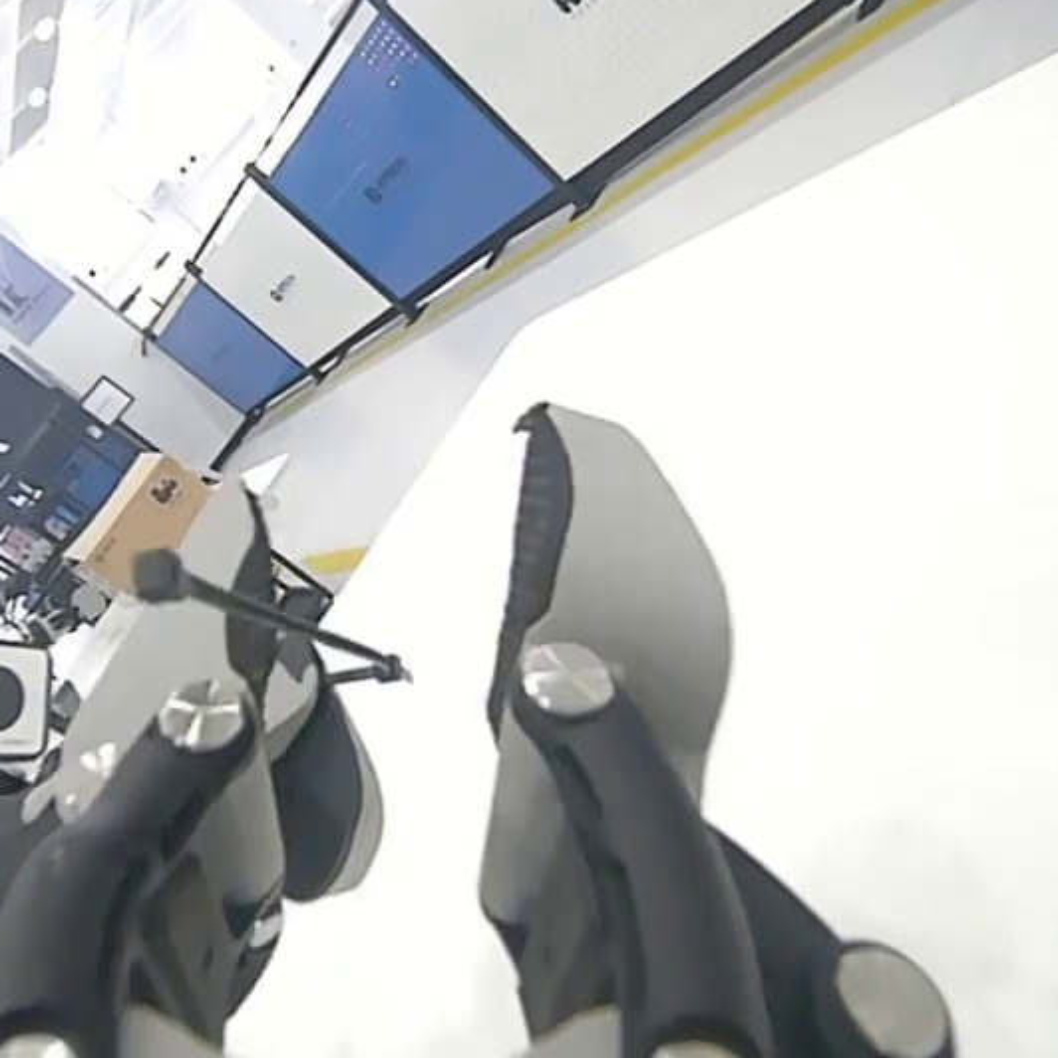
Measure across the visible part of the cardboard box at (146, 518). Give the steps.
Physical size ≈ 26.0 cm
Opposite edges: (100, 579), (185, 467)
Apparent size = √((185 - 100)² + (579 - 467)²) = 141 px
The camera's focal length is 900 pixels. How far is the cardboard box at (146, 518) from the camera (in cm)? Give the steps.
Distance from the camera = focal length · physical size / apparent size = 900 · 26.0 / 141 = 166.0 cm
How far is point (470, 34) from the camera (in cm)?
255.3
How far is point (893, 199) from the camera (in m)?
0.415
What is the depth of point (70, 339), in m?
4.003
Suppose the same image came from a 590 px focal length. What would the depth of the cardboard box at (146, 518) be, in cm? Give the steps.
Distance from the camera = focal length · physical size / apparent size = 590 · 26.0 / 141 = 108.8 cm
